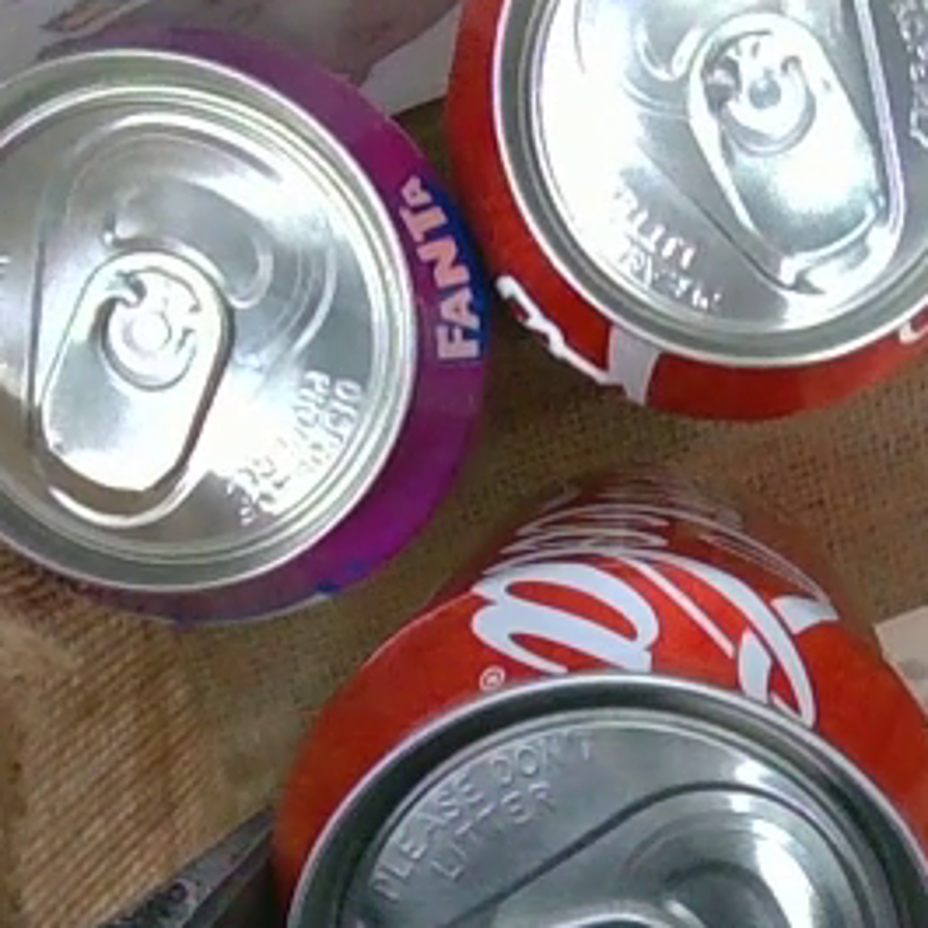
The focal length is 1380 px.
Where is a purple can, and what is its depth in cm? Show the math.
Location: (187, 309)
Edges: (60, 571), (312, 67)
Apparent size = sqrt((312 - 60)^2 + (571 - 67)^2) = 563 px
Physical size ≈ 5.8 cm
Depth = focal length * physical size / apparent size = 1380 * 5.8 / 563 = 14.2 cm
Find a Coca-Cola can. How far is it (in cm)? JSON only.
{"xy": [740, 68], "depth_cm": 13.6}
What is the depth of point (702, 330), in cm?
14.2
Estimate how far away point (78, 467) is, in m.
0.140
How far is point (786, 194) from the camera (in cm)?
13.9
